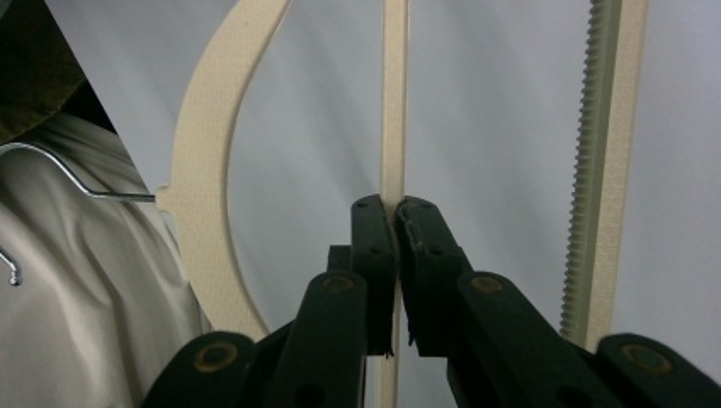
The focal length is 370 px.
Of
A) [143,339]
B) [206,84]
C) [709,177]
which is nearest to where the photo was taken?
[206,84]

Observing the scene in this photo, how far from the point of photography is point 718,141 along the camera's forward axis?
0.531ft

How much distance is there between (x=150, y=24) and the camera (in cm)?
21.4

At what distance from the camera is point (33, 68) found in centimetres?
26.5

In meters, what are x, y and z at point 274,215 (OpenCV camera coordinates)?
(-0.049, 0.007, 0.213)

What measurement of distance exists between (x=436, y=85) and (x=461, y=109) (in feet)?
0.057

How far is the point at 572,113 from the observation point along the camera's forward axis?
0.173m

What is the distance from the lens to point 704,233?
0.549 ft

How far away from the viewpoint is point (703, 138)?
16.3 centimetres

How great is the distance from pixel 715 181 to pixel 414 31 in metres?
0.153

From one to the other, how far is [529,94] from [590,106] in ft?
0.341

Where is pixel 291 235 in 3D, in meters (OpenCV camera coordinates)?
(-0.039, 0.018, 0.212)

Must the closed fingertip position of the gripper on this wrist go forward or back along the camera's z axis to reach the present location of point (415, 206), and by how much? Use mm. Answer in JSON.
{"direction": "back", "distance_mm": 22}

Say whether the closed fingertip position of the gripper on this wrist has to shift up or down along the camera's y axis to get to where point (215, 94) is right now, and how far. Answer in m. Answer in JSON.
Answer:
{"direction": "up", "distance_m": 0.032}

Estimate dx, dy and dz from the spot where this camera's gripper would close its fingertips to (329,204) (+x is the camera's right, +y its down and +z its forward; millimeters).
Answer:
(-26, -6, 93)

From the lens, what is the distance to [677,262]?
0.171 metres

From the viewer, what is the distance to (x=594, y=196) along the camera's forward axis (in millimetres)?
80

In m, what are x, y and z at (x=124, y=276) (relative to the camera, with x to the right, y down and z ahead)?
(-0.166, 0.051, 0.259)

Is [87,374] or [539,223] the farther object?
[87,374]

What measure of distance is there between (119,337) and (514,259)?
249 millimetres

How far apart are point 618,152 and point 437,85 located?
0.390 ft

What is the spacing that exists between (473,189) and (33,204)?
0.287 meters

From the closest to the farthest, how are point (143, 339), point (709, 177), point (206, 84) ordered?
point (206, 84)
point (709, 177)
point (143, 339)

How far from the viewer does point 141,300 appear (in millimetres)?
262

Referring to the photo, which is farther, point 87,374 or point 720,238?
point 87,374

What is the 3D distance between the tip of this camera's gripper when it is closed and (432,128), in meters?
0.092

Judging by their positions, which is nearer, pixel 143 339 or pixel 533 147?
pixel 533 147
